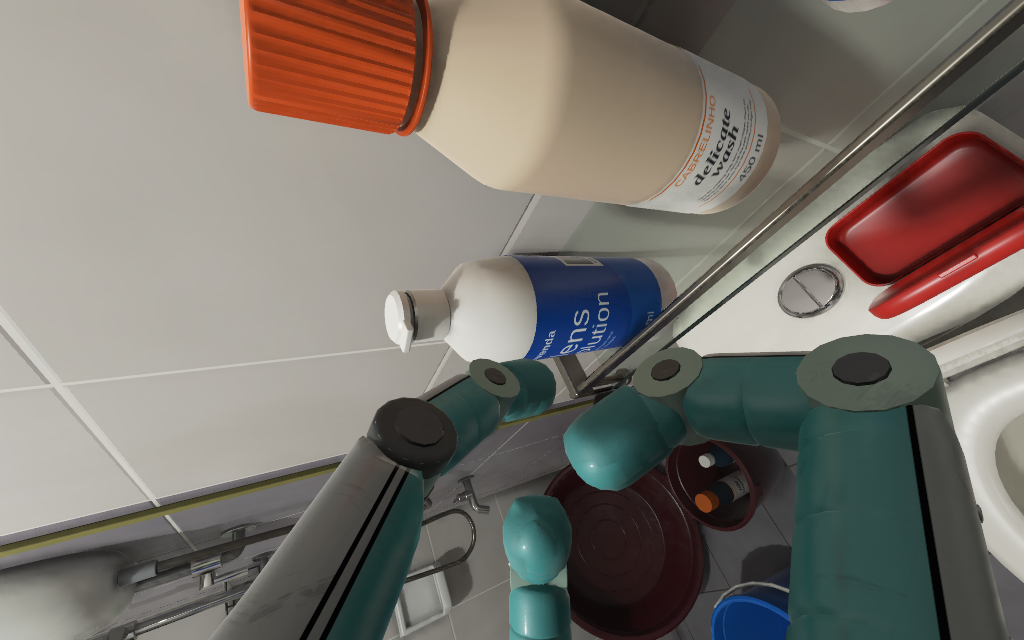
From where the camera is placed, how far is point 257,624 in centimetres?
4.6

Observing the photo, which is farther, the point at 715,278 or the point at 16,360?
the point at 16,360

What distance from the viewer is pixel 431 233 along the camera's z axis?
0.950 ft

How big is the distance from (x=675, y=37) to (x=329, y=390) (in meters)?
0.420

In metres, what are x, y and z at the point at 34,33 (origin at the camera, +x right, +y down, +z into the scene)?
(-0.165, -0.099, 0.139)

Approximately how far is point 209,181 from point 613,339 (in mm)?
233

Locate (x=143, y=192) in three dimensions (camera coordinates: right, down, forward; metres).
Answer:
(-0.179, -0.062, 0.194)

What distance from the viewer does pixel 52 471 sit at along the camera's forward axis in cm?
35.8

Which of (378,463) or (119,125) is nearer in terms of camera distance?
(378,463)

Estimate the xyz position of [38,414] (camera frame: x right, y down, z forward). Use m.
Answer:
(-0.345, 0.069, 0.292)

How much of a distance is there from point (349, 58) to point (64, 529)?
665 millimetres

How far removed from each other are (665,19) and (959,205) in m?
0.370

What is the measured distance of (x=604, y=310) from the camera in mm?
226

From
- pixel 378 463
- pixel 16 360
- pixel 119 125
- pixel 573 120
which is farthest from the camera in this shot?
pixel 16 360

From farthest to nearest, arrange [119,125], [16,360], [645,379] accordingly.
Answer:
[16,360]
[119,125]
[645,379]

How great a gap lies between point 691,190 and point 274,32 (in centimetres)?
17.7

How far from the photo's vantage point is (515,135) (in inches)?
5.39

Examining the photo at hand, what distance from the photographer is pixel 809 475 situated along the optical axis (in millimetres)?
58

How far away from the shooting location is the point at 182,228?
0.217 m

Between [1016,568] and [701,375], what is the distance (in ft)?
3.115

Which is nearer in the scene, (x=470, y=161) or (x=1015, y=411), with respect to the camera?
(x=470, y=161)

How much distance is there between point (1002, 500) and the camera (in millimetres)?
606

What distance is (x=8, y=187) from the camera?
0.566 ft
